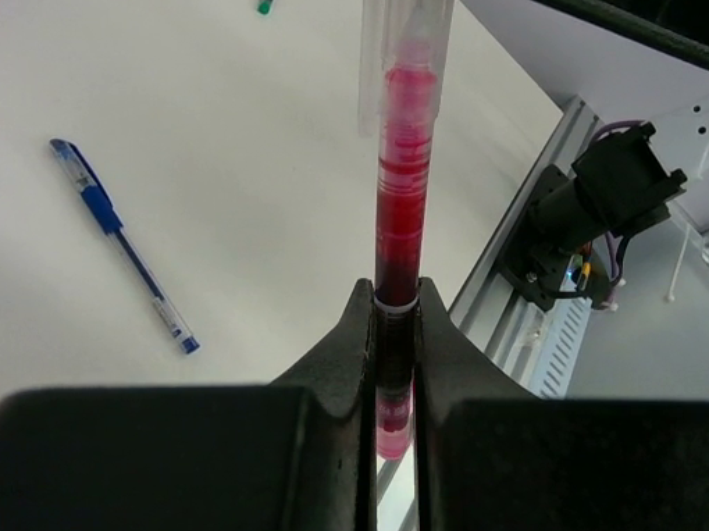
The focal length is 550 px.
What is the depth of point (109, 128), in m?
0.347
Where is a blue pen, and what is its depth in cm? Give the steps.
Position in the image: (70, 159)
Opposite edges: (58, 139), (193, 349)
Size in pixels = sqrt((193 - 58)^2 + (349 - 139)^2) = 250 px
Actual size ≈ 14.9 cm
Distance from the camera = focal length * actual size / size in pixels = 550 * 14.9 / 250 = 32.8 cm
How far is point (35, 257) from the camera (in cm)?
28.7
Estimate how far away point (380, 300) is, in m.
0.120
